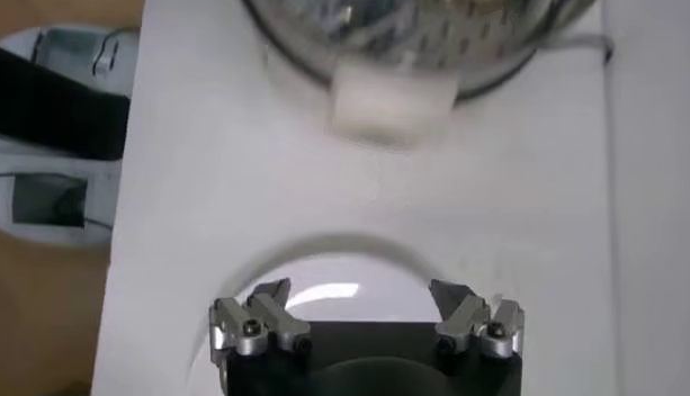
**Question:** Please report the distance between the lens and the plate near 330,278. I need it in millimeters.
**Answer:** 406

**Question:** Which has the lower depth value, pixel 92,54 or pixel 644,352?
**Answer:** pixel 644,352

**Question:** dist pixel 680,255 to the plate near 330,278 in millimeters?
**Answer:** 367

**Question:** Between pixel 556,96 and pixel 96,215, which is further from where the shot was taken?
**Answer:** pixel 96,215

